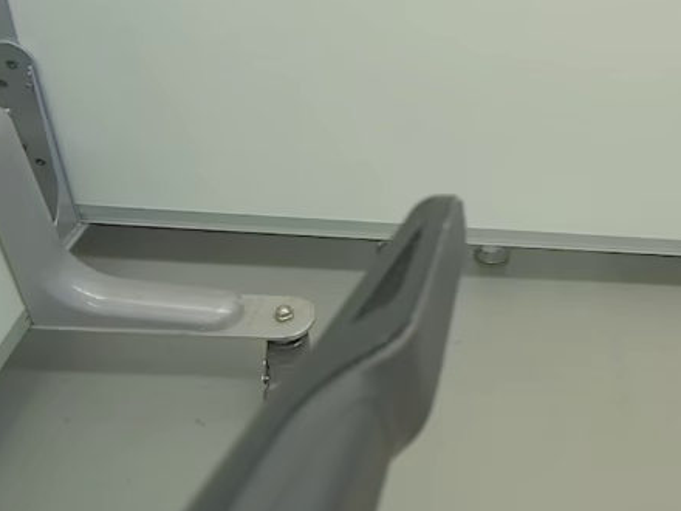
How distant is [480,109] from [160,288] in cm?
31.6

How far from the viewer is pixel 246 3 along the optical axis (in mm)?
664

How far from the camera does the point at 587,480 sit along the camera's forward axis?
24.69 inches

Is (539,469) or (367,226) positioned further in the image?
(367,226)

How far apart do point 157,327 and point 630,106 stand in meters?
0.455

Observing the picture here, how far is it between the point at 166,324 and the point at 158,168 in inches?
6.40

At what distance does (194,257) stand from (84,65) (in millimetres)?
238

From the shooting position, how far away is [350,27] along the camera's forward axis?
658 millimetres

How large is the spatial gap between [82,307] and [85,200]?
6.25 inches

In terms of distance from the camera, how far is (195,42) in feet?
2.281

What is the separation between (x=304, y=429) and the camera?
7.9cm

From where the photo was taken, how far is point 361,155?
733 millimetres

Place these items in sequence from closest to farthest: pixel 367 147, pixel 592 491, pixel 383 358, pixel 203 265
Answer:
pixel 383 358
pixel 592 491
pixel 367 147
pixel 203 265

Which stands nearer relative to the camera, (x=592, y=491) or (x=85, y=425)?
(x=592, y=491)

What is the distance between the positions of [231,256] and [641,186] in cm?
44.9

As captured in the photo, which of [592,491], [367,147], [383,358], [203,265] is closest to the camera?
[383,358]

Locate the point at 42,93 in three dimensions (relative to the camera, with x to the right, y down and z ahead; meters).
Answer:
(-0.251, -0.143, 0.758)

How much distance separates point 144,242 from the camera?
0.895 meters

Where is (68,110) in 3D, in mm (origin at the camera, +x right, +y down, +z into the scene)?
(-231, -130, 762)

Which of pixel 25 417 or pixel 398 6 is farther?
pixel 25 417

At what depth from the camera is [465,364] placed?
0.745 metres

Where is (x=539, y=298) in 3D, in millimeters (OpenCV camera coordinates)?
(214, 47, 810)

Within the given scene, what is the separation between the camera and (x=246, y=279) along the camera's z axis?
860 millimetres
